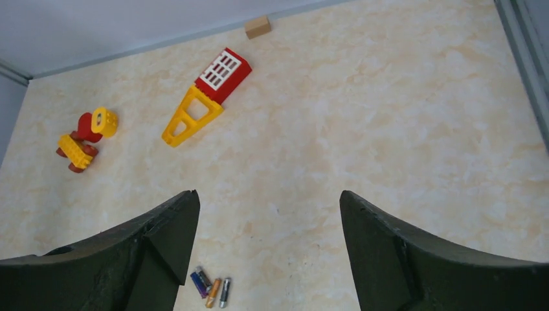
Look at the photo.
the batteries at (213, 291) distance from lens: 435 millimetres
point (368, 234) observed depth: 103 millimetres
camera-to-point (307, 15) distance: 566 millimetres
